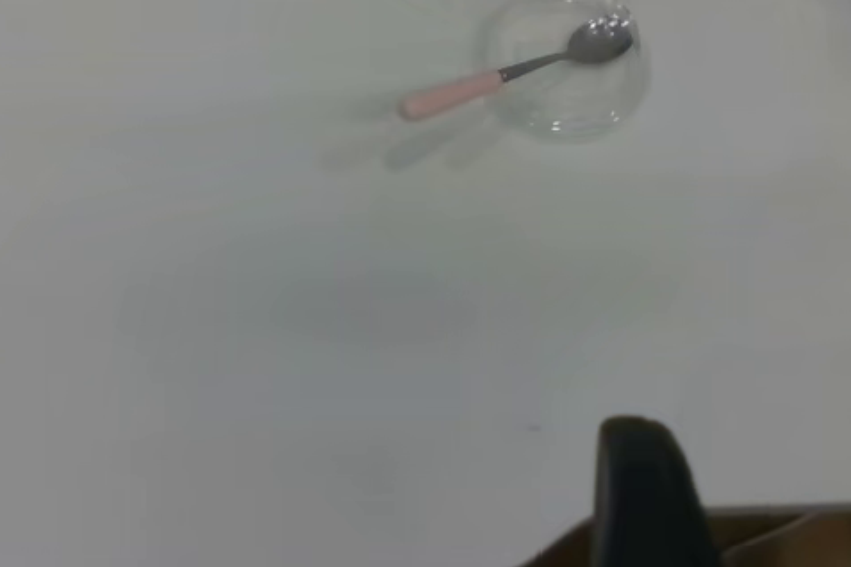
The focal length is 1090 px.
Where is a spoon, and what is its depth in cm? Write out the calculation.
Pixel: (602, 40)
Edges: (397, 108), (631, 30)
Apparent size = √((631 - 397)² + (108 - 30)²) = 247 px
Real size ≈ 13.0 cm
Distance from the camera = focal length × real size / apparent size = 1090 × 13.0 / 247 = 57.4 cm
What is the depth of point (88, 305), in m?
0.482
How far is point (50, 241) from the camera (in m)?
0.494
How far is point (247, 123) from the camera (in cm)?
52.7
